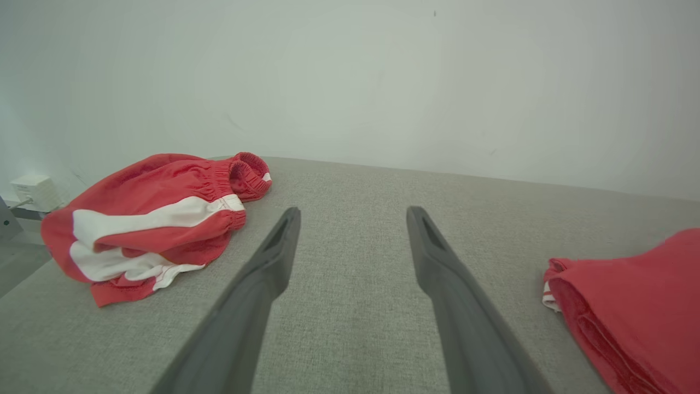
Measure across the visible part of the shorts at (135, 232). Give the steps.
True size ≈ 22.9 cm
Edges: (63, 271), (265, 163)
Size in the image = √((265 - 63)² + (271 - 163)²) = 229 px
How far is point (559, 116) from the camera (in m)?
0.533
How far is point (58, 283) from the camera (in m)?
0.217
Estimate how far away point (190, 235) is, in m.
0.214
